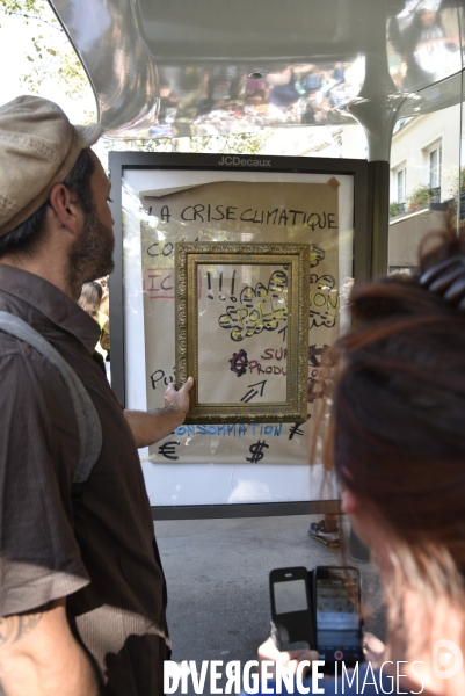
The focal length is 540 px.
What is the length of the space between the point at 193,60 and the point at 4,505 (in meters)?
2.77

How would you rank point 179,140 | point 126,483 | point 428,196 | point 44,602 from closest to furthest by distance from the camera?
point 44,602, point 126,483, point 428,196, point 179,140

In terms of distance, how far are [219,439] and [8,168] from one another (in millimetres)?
1832

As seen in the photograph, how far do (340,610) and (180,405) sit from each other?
1.65 meters

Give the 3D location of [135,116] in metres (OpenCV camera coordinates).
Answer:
(-0.70, -1.65, 3.84)

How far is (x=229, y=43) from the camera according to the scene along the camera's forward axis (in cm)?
280

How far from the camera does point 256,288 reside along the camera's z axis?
2.66m

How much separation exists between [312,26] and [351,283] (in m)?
1.28

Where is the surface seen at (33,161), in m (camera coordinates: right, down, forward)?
(-0.47, -0.44, 1.27)

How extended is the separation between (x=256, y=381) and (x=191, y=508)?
2.38 ft

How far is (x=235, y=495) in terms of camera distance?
277 centimetres

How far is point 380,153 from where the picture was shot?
3.19 meters

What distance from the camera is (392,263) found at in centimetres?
386

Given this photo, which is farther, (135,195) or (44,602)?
(135,195)

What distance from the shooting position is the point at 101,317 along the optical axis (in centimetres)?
449

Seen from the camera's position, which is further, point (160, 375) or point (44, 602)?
point (160, 375)

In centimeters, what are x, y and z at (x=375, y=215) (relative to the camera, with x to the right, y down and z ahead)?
(75, -70, 284)

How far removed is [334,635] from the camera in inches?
34.0

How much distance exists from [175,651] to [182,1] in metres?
3.19

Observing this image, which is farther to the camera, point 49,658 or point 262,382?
point 262,382

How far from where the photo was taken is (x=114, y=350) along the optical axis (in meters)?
2.69

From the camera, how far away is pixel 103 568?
1169 mm

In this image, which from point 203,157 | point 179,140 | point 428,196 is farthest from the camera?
point 179,140
